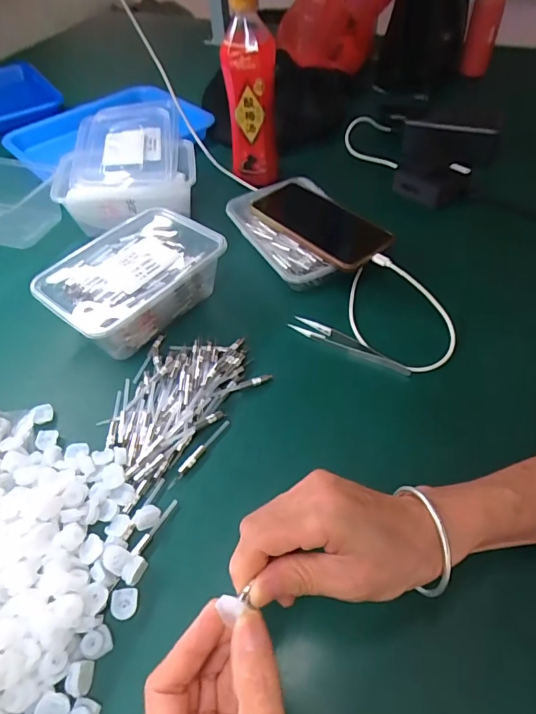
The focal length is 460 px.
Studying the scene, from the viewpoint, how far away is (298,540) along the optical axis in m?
0.234

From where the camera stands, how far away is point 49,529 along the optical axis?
329 millimetres

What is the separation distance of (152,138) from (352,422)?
460 millimetres

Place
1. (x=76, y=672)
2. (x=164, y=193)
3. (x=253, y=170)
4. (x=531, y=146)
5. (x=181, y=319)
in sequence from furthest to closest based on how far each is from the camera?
(x=531, y=146) > (x=253, y=170) > (x=164, y=193) > (x=181, y=319) > (x=76, y=672)

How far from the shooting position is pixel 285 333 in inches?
18.46

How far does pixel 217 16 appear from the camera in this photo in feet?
3.323

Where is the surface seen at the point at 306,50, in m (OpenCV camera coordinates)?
(0.073, -0.586, 0.881)

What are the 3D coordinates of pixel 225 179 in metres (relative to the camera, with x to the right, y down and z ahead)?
(-0.060, -0.251, 0.654)

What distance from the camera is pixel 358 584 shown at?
0.785 feet

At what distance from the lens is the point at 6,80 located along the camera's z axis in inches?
38.50

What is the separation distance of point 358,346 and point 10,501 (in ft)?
1.039

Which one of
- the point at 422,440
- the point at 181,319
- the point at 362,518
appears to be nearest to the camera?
the point at 362,518

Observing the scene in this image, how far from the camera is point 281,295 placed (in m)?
0.505

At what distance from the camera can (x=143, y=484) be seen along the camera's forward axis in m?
0.367

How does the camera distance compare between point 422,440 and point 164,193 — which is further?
point 164,193

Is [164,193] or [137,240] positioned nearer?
[137,240]

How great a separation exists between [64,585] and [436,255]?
0.532 metres

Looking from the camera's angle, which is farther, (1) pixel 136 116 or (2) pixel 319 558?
(1) pixel 136 116

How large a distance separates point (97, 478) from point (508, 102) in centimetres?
112.5

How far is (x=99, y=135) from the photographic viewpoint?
619mm

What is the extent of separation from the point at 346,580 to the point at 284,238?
1.228 ft

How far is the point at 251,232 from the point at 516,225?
329 mm

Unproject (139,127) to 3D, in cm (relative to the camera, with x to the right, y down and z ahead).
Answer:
(-17.5, -31.2, 62.9)
